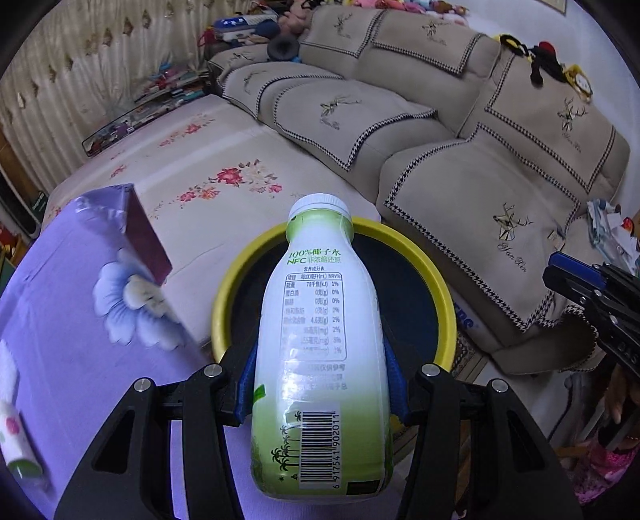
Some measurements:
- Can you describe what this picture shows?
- A black and blue gripper is around a white and green bottle of coconut water above a yellow-rimmed bin, with a purple flowered cloth on the left and a beige sofa with deer designs behind.
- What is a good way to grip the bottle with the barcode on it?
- Hold it around the middle with gentle, even pressure so the plastic isn't crushed.
- Taking the bin @ <440, 288> as the reference, how far behind it is the spot at <461, 173> in depth?
- Depth difference is 406 mm.
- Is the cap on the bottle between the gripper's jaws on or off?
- On
- In this image, is the spot at <359, 155> over 1100 mm away from the camera? Return a boolean.
- false
- What's the camera depth reading for the bottle @ <320, 340>?
- About 79 mm from the camera.
